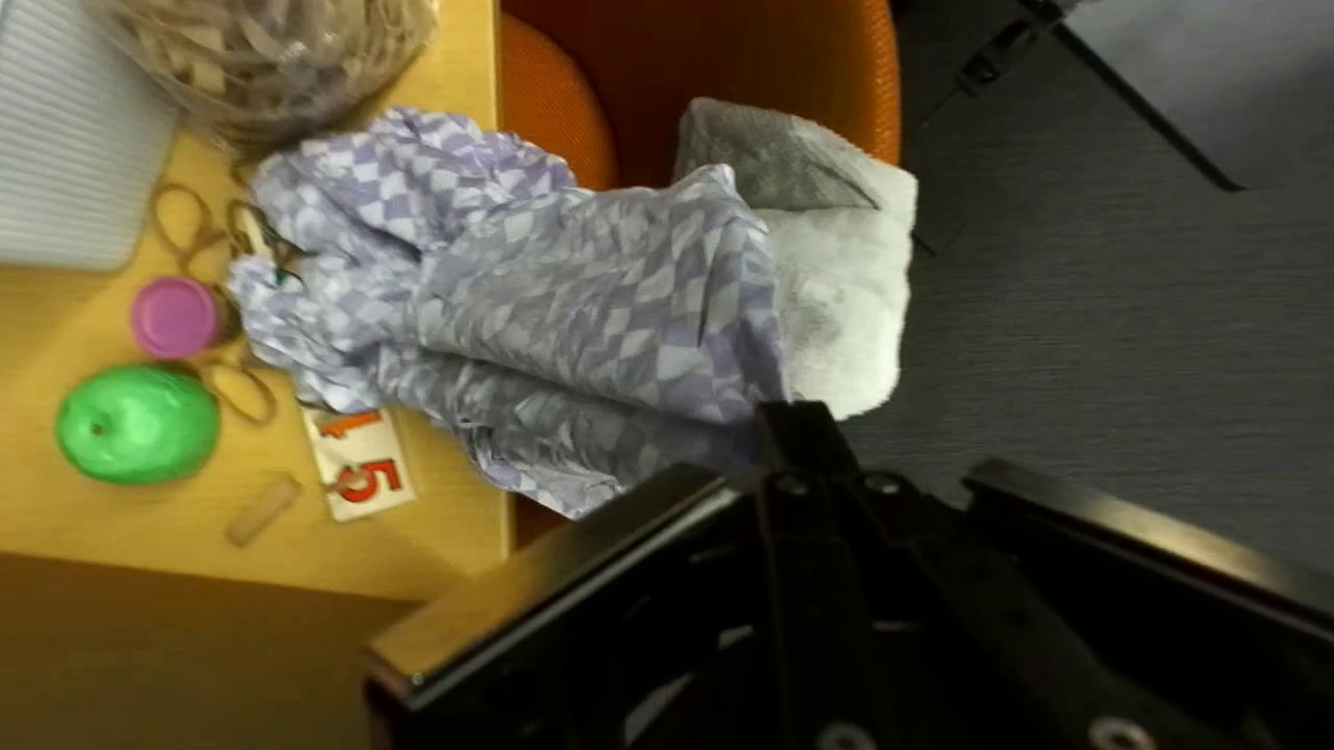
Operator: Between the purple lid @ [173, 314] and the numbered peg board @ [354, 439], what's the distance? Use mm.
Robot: 128 mm
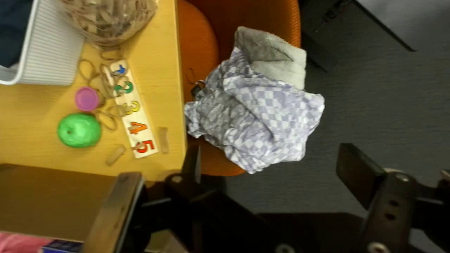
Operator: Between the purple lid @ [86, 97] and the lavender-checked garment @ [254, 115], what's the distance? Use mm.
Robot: 346 mm
